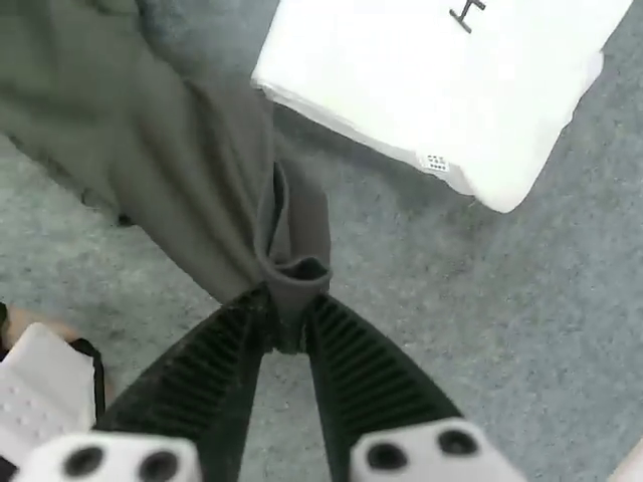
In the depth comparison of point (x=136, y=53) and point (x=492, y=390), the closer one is point (x=136, y=53).
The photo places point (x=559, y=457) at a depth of 36.9 cm.
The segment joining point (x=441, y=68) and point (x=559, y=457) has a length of 32.5 cm.
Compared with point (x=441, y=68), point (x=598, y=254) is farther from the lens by 8.8 cm.
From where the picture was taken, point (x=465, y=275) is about 30.4 cm away.
